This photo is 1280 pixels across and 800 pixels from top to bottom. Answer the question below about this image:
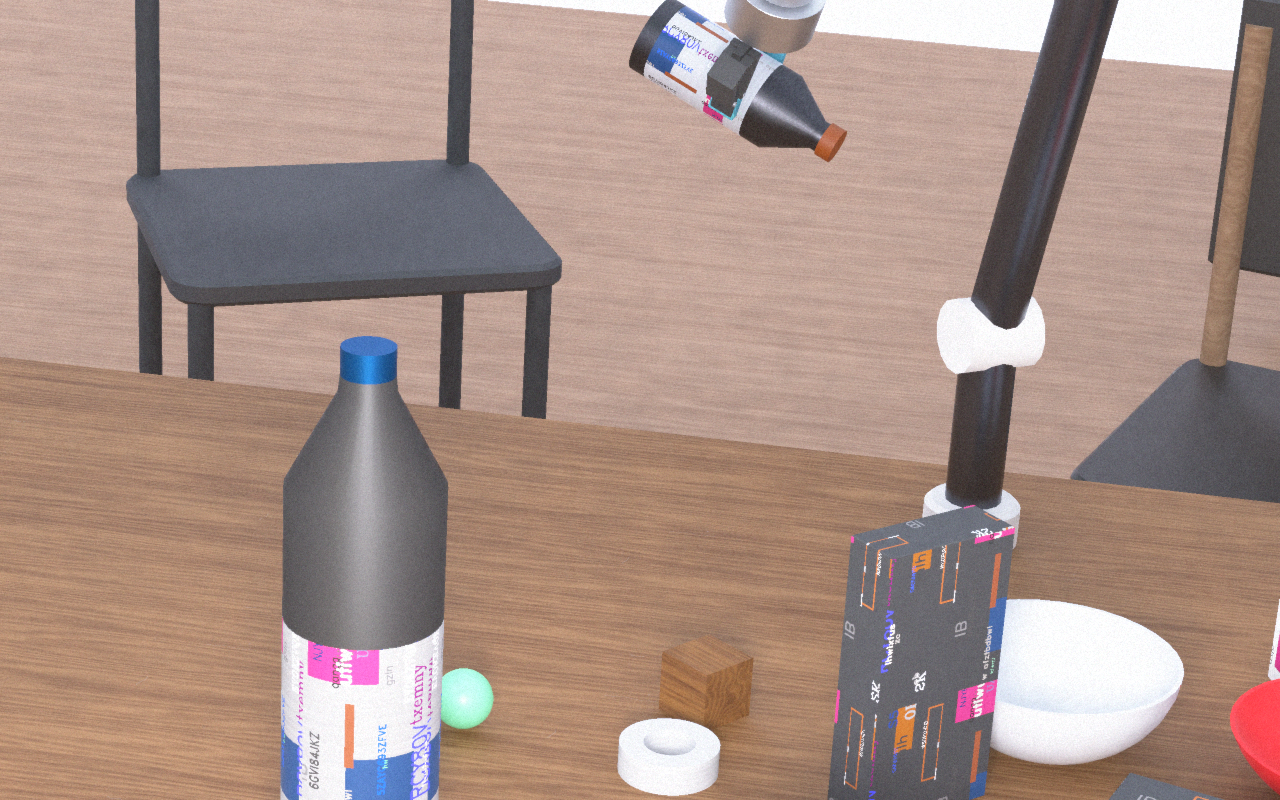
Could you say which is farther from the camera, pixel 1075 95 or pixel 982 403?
pixel 982 403

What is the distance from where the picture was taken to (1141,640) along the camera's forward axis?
69.75 inches

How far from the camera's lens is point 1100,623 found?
1792 millimetres

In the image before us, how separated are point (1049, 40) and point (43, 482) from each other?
796 mm

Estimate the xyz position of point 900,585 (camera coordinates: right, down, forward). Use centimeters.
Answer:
(14.8, 10.5, 156.9)

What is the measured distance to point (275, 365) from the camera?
401.7 cm

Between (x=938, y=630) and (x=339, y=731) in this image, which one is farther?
(x=938, y=630)

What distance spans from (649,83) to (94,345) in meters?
1.84

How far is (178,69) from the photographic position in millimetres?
5504

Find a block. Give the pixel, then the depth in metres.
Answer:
(706, 682), 1.715 metres

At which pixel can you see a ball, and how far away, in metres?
(465, 698), 1.696 metres

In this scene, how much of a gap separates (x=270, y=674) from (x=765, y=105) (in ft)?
2.38

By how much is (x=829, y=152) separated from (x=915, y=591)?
29.86 inches

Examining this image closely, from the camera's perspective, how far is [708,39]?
7.462 feet

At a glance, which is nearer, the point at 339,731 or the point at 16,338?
the point at 339,731

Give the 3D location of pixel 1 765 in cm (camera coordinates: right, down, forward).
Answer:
(-37.9, 21.7, 164.3)

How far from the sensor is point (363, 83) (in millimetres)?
5483

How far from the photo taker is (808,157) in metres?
5.17

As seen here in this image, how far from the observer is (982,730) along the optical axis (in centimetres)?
165.3
